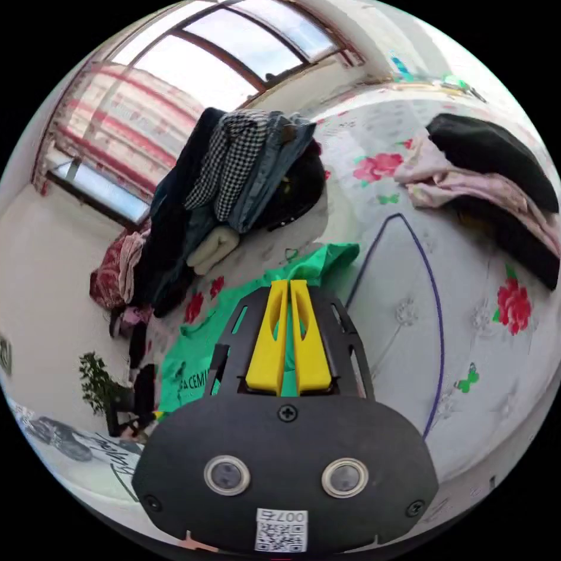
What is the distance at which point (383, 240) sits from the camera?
23.6 centimetres

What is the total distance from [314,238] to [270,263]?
11.7cm

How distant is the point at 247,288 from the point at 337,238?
0.223 metres

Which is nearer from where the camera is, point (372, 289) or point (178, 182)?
point (372, 289)

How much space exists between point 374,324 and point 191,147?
1.593 ft

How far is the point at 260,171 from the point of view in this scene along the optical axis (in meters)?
0.310

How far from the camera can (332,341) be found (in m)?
0.072

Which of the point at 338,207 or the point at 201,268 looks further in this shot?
the point at 201,268

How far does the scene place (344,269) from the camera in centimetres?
26.0

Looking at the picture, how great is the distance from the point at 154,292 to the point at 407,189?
966 mm

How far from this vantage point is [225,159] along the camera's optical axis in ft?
0.967

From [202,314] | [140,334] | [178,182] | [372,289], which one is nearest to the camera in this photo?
[372,289]

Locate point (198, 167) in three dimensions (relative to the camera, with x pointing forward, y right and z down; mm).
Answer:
(308, -189, -261)

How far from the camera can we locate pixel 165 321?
2.321 ft

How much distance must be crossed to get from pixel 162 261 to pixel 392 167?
73.0 cm

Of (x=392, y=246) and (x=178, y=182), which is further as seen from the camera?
(x=178, y=182)

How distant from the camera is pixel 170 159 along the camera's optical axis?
3.239 feet

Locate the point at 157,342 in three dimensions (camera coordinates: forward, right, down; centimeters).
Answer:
(68.0, -63.1, 31.3)

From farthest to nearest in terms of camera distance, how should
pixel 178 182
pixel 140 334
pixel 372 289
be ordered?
pixel 140 334, pixel 178 182, pixel 372 289

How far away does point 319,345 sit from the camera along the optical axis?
0.234 feet

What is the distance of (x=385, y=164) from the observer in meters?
0.295

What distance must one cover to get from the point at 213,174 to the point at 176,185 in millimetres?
97

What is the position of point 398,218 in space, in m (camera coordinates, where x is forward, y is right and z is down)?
(0.232, 0.203, -0.108)
